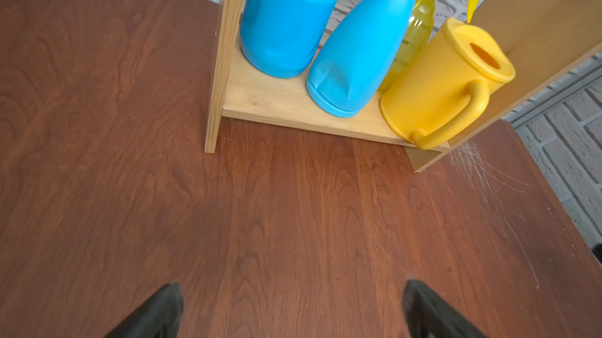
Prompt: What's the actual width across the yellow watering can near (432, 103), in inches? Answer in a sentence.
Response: A grasp on the yellow watering can near (432, 103) requires a jaw opening of about 3.8 inches.

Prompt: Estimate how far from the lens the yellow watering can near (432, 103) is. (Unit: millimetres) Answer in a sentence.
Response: Measured from the camera, the yellow watering can near (432, 103) is 285 millimetres away.

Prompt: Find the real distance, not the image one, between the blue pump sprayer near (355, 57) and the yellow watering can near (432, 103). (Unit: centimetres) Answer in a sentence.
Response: The distance from the blue pump sprayer near (355, 57) to the yellow watering can near (432, 103) is 11.6 centimetres.

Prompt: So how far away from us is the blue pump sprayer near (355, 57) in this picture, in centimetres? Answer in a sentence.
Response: The z-distance from the camera to the blue pump sprayer near (355, 57) is 24.6 centimetres.

